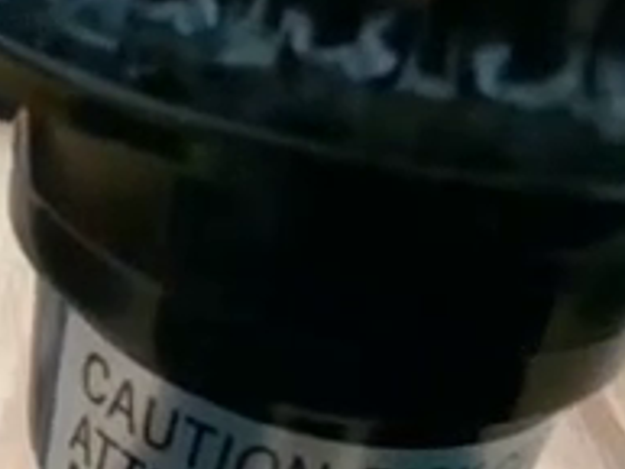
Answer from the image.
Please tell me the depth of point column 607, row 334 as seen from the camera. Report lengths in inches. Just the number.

2.4

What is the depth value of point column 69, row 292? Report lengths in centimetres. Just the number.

6.2

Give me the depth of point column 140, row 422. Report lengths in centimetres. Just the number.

6.2

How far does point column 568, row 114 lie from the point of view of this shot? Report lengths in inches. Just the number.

2.0

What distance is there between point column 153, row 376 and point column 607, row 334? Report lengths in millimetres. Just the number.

25

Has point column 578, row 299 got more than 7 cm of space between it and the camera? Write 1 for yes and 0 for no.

0

